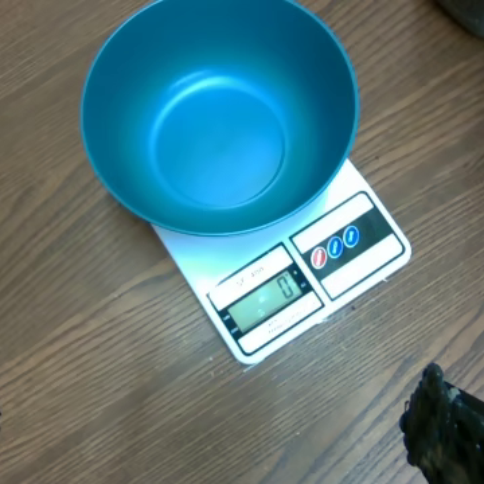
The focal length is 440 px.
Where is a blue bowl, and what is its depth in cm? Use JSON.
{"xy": [221, 114], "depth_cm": 33.2}
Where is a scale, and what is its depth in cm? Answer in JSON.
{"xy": [316, 269], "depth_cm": 31.8}
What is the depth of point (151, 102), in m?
0.327
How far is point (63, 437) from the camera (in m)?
0.319
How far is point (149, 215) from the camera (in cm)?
26.2
